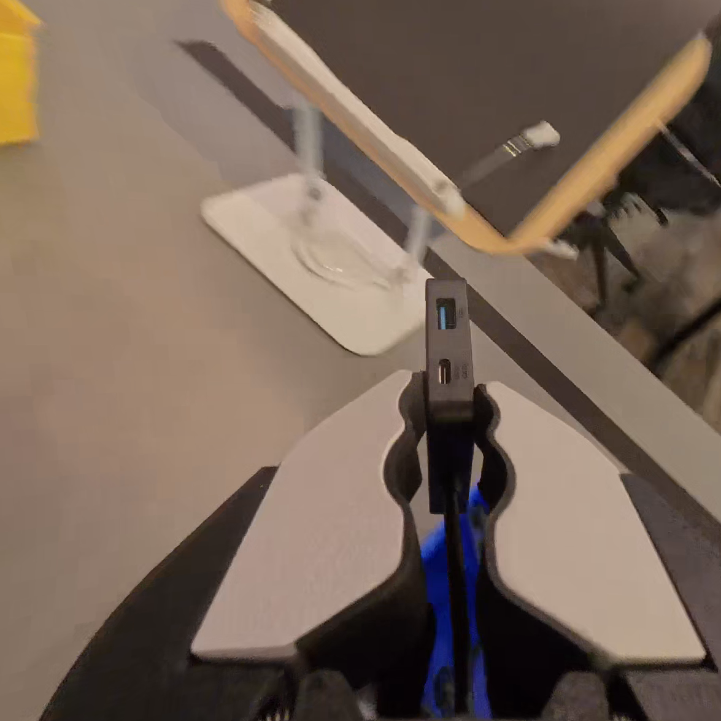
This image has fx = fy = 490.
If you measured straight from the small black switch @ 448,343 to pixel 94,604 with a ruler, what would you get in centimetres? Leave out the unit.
28.8
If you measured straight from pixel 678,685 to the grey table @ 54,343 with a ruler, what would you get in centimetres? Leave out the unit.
44.0
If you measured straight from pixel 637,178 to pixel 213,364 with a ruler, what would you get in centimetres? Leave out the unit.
160.9
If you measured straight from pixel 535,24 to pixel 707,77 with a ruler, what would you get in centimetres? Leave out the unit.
186.6
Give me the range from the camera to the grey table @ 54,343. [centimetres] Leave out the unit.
40.8
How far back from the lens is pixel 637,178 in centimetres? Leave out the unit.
153.9
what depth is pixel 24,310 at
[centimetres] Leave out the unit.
41.8
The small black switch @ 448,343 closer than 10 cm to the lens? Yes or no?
No
